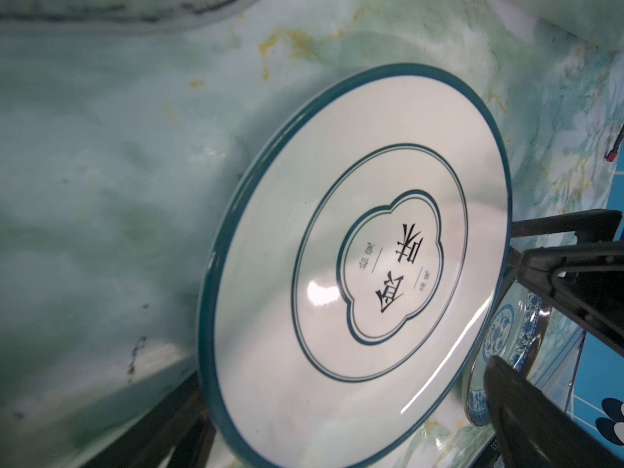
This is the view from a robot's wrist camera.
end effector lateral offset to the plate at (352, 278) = Right by 0.1 cm.
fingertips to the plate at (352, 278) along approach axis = 3.6 cm.
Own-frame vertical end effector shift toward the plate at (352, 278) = Up.
